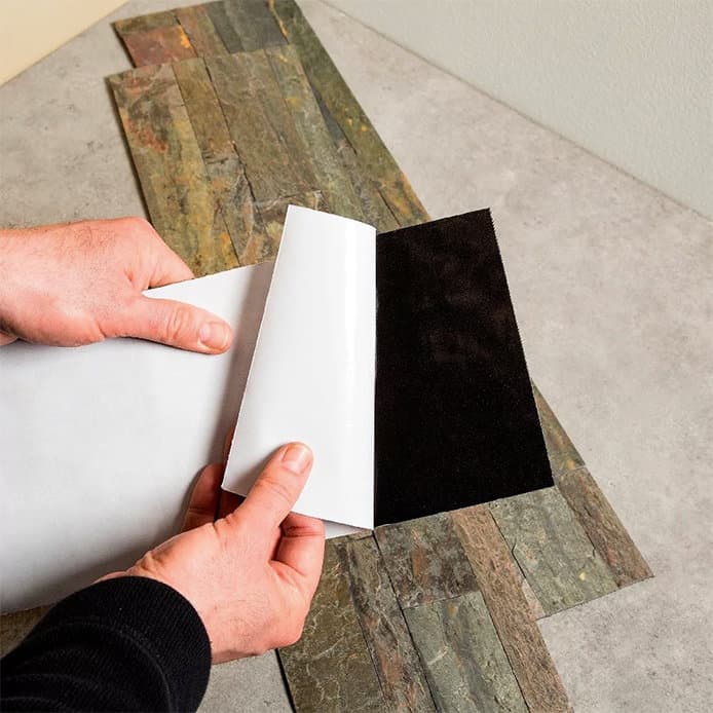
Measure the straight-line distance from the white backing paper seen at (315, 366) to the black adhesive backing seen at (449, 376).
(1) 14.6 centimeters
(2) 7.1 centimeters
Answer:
(2)
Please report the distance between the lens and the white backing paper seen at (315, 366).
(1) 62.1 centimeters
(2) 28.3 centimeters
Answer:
(1)
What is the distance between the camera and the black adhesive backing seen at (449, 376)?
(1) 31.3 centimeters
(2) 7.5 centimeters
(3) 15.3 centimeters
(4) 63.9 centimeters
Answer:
(4)
